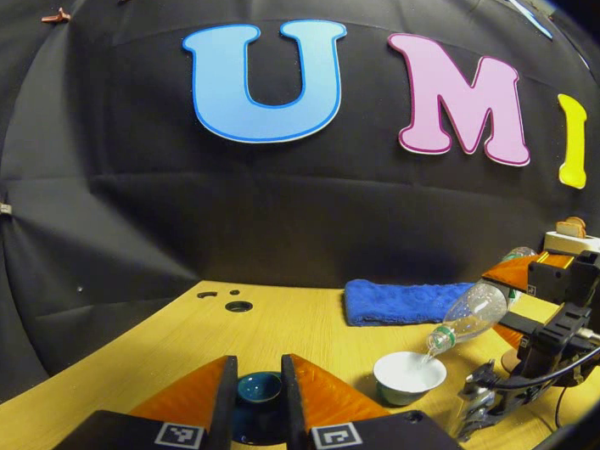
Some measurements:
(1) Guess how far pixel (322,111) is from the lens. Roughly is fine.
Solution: 46 centimeters, roughly.
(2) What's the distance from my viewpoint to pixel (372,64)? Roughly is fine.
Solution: Around 44 centimeters.
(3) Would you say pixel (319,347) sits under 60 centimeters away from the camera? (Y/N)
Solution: Y.
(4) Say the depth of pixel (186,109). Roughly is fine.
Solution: 46 centimeters.
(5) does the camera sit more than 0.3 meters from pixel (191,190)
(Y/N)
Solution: Y.
